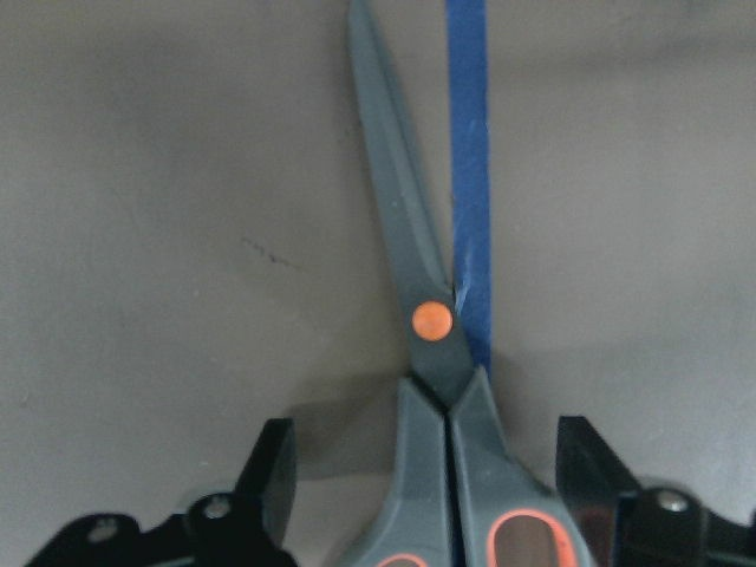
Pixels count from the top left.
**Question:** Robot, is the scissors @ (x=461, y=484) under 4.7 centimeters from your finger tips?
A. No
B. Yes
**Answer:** B

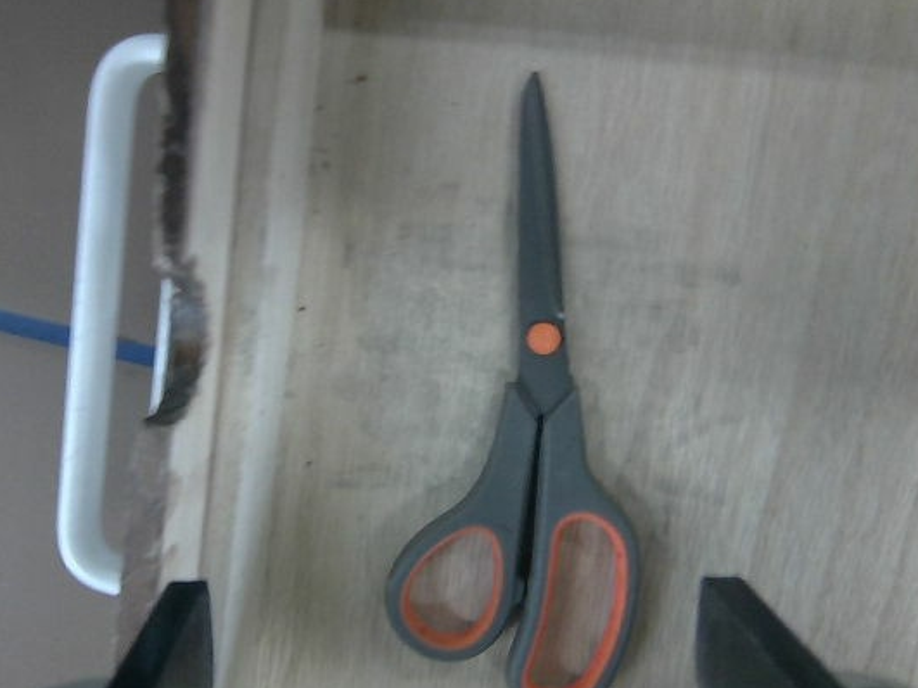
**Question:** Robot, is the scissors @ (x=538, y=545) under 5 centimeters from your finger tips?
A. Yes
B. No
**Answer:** B

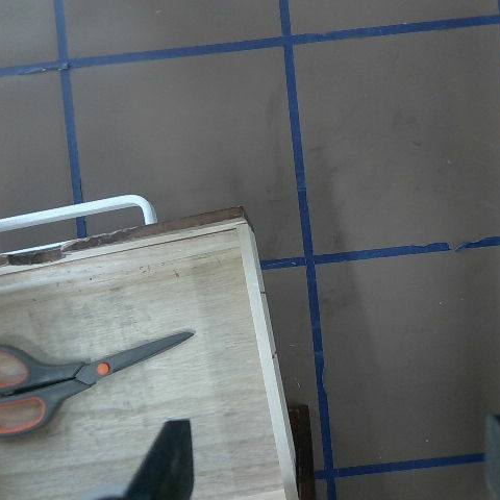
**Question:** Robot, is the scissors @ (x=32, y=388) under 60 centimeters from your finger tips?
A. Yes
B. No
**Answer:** A

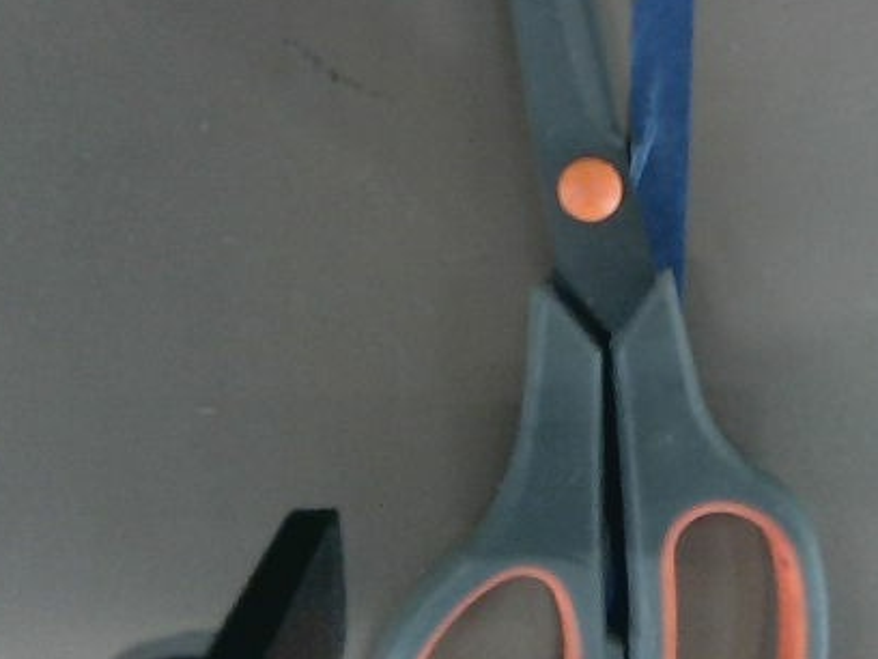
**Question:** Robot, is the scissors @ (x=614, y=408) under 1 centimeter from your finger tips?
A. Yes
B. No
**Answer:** B

